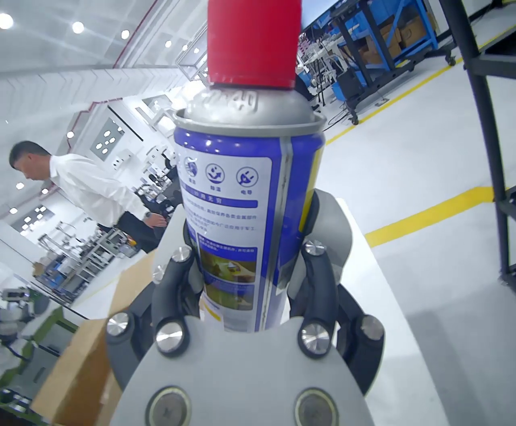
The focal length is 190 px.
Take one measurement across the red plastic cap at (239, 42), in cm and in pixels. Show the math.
True size ≈ 3.1 cm
Opposite edges: (207, 42), (297, 44)
Size in pixels = √((297 - 207)² + (44 - 42)²) = 90 px
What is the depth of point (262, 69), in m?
0.06
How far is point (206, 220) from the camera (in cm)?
7.7
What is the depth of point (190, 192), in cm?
7.6
